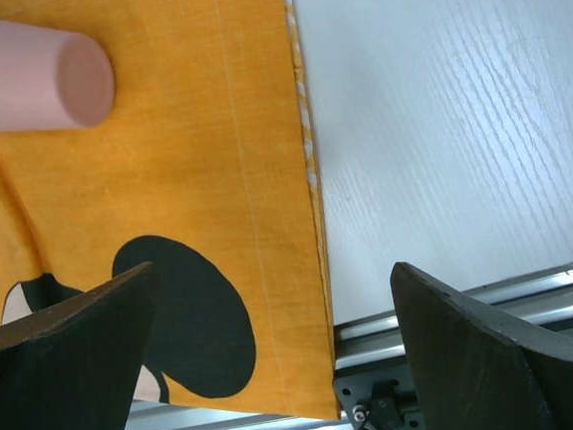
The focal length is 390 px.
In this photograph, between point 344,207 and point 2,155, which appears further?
point 2,155

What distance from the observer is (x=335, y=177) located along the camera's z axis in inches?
10.54

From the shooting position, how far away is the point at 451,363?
0.322ft

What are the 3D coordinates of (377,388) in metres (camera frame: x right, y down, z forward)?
(0.072, 0.139, 0.311)

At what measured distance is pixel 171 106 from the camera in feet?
0.919

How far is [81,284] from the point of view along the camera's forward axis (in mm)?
363

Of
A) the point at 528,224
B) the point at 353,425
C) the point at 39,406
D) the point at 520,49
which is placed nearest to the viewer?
the point at 39,406

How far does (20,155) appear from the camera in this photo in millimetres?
332

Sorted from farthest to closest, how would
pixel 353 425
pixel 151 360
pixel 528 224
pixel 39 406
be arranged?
pixel 151 360, pixel 353 425, pixel 528 224, pixel 39 406

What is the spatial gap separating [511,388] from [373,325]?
0.772 ft

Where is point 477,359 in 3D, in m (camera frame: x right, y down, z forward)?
(0.042, 0.032, 0.086)

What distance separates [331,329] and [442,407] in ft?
0.679

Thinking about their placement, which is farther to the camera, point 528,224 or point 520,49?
point 528,224

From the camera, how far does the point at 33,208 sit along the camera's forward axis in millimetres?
346

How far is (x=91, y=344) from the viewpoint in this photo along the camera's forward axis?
0.095 meters

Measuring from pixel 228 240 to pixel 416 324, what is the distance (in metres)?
0.201

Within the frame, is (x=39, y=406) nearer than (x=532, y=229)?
Yes

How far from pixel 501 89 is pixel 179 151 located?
0.216 metres

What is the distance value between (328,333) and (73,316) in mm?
243

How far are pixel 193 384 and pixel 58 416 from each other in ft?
1.027

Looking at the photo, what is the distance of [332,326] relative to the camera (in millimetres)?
308

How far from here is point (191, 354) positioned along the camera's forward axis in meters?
0.356

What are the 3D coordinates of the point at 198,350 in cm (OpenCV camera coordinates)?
(-7.9, 12.3, 35.2)
